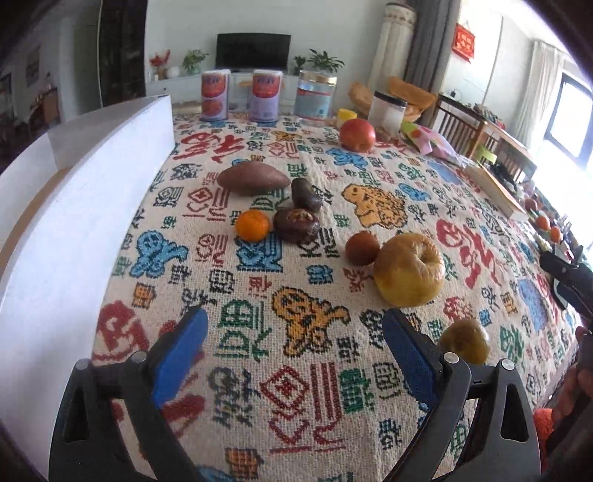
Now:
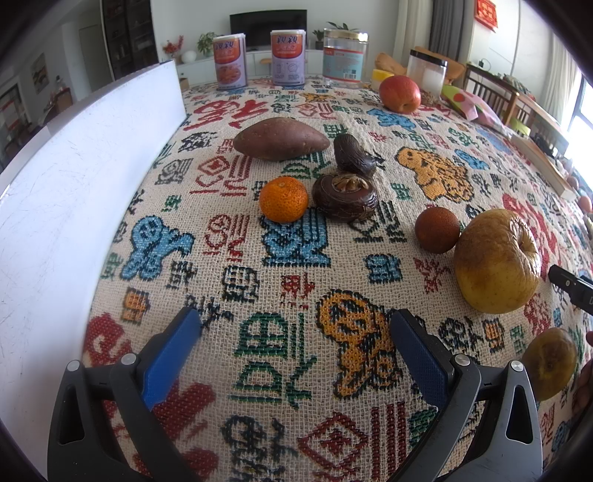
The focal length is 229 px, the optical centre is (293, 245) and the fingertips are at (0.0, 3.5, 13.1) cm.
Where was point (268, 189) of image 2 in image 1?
[242, 219]
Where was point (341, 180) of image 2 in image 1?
[292, 213]
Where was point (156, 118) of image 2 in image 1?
[152, 149]
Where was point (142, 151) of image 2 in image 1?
[141, 177]
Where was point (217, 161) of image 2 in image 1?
[203, 192]
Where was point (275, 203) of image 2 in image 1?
[247, 229]
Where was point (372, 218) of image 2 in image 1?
[315, 240]
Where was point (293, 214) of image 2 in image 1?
[259, 237]
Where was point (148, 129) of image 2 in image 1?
[147, 159]
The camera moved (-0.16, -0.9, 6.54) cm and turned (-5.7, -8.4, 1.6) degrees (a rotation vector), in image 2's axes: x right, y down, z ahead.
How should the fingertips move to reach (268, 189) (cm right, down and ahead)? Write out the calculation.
In image 1: (242, 219)
Lens distortion: small
Corrected for the turn = (242, 219) rotated by (5.7, 8.4, -1.6) degrees = (275, 197)
Disparity in y = 197 − 189 = 8 px, too small to triangulate
Estimated depth ≈ 13.9 cm
Right of the camera = (x − centre x) × depth ÷ focal length = (268 − 293) × 13.9 ÷ 229 = -1.5 cm
Down from the camera = (y − centre y) × depth ÷ focal length = (189 − 245) × 13.9 ÷ 229 = -3.4 cm
Offset = (right, down, depth) − fingertips = (-1.5, -3.4, 13.9) − (0.0, 3.5, 13.1) = (-1.5, -6.9, 0.8) cm
Between the fingers? no
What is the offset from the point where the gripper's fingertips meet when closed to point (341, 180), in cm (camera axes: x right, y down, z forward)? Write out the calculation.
In image 1: (292, 213)
Lens distortion: too large to triangulate
Estimated depth ≈ 14.4 cm
Right of the camera ≈ 3.1 cm
Down from the camera ≈ -4.3 cm
Offset = (right, down, depth) − fingertips = (3.1, -4.3, 14.4) − (0.0, 3.5, 13.1) = (3.1, -7.8, 1.3) cm
Between the fingers? no
